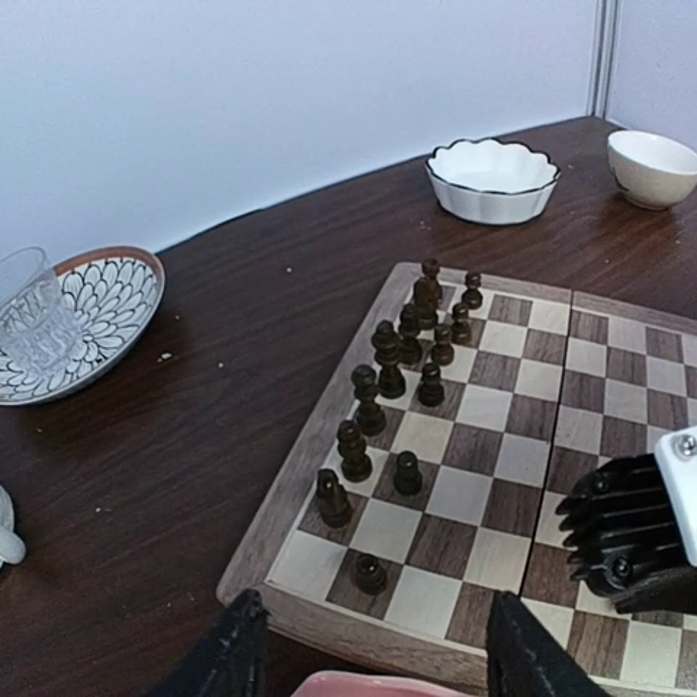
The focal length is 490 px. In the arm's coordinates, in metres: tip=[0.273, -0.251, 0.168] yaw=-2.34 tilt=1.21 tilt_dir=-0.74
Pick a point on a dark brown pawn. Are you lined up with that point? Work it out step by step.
Dark brown pawn: pixel (352, 446)
Where the gripper would land if it went straight down: (400, 684)
Error right in the picture ≈ -0.022 m
Error up in the picture ≈ 0.114 m
Picture right, in the arm's axes = (cos(yaw), sin(yaw)) = (cos(-2.34), sin(-2.34)) = (-0.696, -0.718)
Picture up, in the arm's axes = (-sin(yaw), cos(yaw)) = (0.718, -0.696)
Move = error right × picture right + error up × picture up = -0.022 × (-0.696, -0.718) + 0.114 × (0.718, -0.696) = (0.097, -0.064) m
Goal = tip + move = (0.273, -0.251) + (0.097, -0.064) = (0.370, -0.315) m
Length of the move = √(0.097² + (-0.064)²) = 0.116 m
Lined up (within 0.02 m)? 0.116 ≥ 0.02, so no
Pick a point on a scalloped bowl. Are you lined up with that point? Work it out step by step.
Scalloped bowl: pixel (507, 195)
Where the gripper would land if it went straight down: (400, 684)
Error right in the picture ≈ 0.112 m
Error up in the picture ≈ 0.387 m
Picture right, in the arm's axes = (cos(yaw), sin(yaw)) = (cos(-2.34), sin(-2.34)) = (-0.696, -0.718)
Picture up, in the arm's axes = (-sin(yaw), cos(yaw)) = (0.718, -0.696)
Move = error right × picture right + error up × picture up = 0.112 × (-0.696, -0.718) + 0.387 × (0.718, -0.696) = (0.200, -0.350) m
Goal = tip + move = (0.273, -0.251) + (0.200, -0.350) = (0.473, -0.601) m
Length of the move = √(0.200² + (-0.350)²) = 0.403 m
Lined up (within 0.02 m)? 0.403 ≥ 0.02, so no
